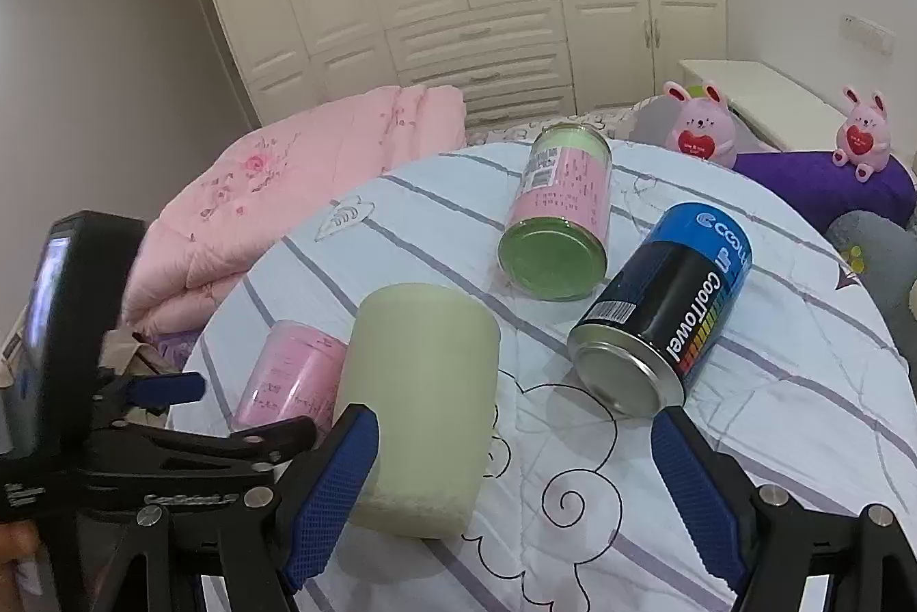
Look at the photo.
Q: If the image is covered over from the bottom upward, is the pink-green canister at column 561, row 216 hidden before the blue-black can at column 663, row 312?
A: no
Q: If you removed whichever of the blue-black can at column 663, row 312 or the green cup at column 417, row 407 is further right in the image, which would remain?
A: the green cup
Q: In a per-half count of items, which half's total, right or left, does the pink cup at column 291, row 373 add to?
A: left
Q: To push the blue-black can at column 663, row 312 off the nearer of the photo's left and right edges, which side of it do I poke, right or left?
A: left
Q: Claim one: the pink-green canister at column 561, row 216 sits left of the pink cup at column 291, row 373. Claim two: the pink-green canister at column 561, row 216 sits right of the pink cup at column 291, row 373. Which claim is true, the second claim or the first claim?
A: the second claim
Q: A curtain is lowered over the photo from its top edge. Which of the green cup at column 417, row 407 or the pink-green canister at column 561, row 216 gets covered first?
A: the pink-green canister
